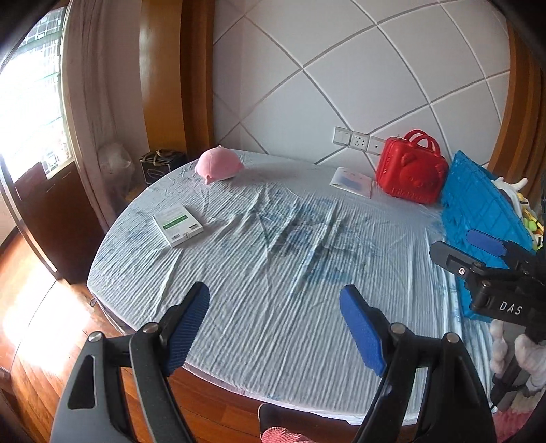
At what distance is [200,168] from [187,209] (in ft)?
0.56

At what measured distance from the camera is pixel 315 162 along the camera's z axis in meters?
1.00

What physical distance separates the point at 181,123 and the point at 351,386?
1191 millimetres

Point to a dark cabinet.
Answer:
(51, 218)

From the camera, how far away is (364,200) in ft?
2.39

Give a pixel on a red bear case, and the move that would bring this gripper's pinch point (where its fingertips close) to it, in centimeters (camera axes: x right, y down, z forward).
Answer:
(411,170), offset (52.6, -26.4, 51.1)

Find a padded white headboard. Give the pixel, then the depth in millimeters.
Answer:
(358, 68), 636 millimeters

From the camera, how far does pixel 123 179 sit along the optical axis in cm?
119.3

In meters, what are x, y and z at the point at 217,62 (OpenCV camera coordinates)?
(-0.275, -0.838, 0.765)

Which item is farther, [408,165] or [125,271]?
[408,165]

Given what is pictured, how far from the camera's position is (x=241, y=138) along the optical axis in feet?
3.39

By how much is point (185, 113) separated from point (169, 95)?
140 millimetres

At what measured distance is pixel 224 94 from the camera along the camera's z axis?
2.889 feet

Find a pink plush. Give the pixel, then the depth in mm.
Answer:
(218, 167), 688 mm

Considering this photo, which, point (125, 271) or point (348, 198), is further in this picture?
point (348, 198)

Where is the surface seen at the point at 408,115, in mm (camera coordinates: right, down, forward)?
(610, -519, 688)

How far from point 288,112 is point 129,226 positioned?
0.82m

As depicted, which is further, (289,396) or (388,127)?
(388,127)

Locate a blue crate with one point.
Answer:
[478, 218]

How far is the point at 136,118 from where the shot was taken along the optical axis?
109.3 centimetres

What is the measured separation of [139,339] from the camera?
65 millimetres

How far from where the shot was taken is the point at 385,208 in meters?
0.70

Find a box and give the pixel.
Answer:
[160,163]
